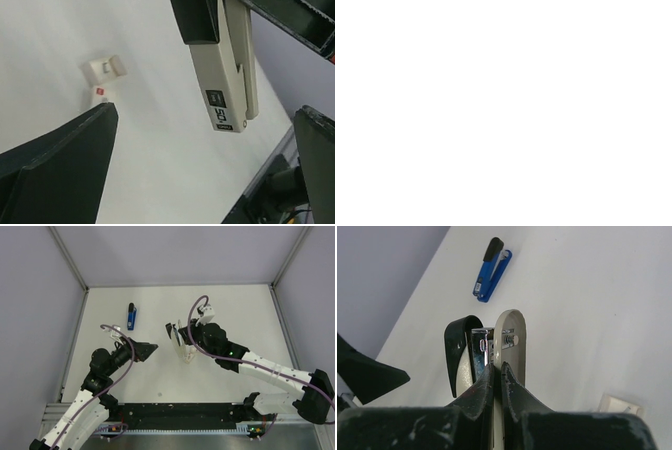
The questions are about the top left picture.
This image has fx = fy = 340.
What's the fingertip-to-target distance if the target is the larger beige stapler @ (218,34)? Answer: Around 0.076 metres
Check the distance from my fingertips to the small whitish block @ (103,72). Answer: Around 0.313 metres
